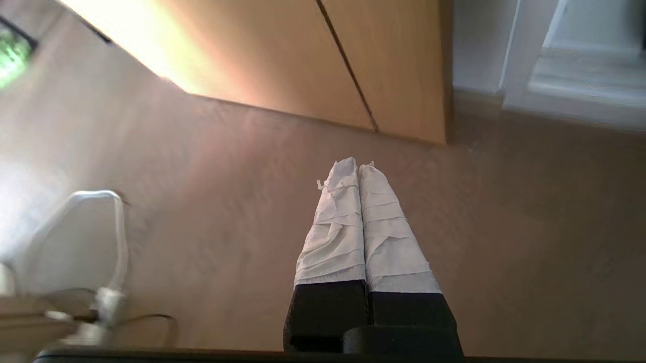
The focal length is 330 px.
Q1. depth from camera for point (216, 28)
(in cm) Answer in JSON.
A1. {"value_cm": 60.0}

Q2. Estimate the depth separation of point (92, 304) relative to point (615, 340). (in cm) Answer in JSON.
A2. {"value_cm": 35.9}

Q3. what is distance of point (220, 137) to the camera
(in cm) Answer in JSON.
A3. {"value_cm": 96.2}

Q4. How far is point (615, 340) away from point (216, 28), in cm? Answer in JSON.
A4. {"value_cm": 87.3}

